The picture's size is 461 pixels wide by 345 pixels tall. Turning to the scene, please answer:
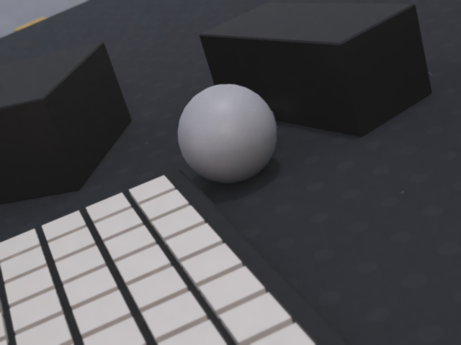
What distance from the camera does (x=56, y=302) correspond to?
26.0cm

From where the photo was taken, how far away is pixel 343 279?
0.256m

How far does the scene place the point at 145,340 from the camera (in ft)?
0.758

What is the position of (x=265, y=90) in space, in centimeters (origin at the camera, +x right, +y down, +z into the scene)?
(1.7, -4.1, 39.4)

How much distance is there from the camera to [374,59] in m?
0.348

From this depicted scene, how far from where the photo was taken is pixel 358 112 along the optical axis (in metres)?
0.348

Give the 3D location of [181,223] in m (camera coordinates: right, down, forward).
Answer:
(-0.018, 0.018, 0.287)

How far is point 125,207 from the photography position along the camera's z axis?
1.027ft

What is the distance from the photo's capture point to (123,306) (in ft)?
0.805

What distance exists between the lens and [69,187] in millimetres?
389

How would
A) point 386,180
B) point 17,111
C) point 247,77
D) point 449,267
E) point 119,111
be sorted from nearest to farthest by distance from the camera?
point 449,267 < point 386,180 < point 17,111 < point 247,77 < point 119,111

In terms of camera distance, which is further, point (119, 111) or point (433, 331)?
point (119, 111)

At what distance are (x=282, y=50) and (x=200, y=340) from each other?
7.27 inches

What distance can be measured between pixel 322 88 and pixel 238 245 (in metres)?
0.117

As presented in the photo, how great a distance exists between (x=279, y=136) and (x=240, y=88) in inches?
2.14

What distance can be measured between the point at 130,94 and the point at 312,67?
0.190 m

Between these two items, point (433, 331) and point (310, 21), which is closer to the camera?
point (433, 331)

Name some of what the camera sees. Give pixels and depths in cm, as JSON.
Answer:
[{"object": "ball", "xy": [227, 134], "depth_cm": 32.0}]
